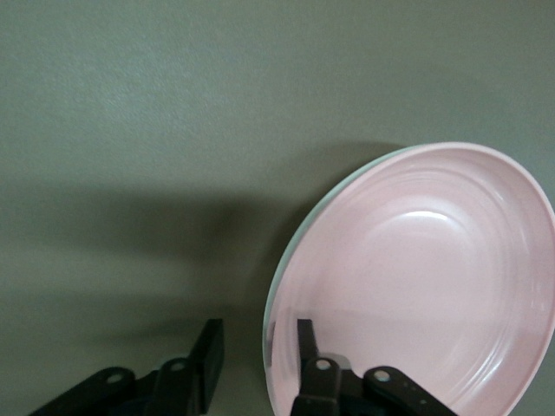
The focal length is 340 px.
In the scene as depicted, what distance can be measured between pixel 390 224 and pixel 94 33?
168 millimetres

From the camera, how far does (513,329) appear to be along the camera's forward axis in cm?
20.9

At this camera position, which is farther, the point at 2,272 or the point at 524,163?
the point at 524,163

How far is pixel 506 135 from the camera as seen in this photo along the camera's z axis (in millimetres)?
216

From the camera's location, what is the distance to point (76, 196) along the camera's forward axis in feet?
0.51

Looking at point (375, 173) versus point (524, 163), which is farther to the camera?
point (524, 163)

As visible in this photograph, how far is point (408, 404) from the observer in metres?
0.09

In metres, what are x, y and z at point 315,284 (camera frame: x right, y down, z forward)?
(0.018, 0.038, 0.174)

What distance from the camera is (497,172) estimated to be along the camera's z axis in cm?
17.7

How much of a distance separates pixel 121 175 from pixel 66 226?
35mm

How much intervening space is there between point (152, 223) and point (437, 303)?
0.17 metres

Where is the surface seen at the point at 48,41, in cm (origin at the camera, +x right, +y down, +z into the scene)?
(-9.9, -7.3, 14.2)

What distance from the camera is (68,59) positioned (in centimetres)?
14.5

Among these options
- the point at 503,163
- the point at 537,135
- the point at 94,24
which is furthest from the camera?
the point at 537,135

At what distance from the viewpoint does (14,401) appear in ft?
0.53

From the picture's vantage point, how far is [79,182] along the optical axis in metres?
0.15

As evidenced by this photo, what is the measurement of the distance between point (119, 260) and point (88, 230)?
0.02m

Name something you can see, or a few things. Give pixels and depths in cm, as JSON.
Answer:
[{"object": "pink plate", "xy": [425, 277], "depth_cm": 19.6}]
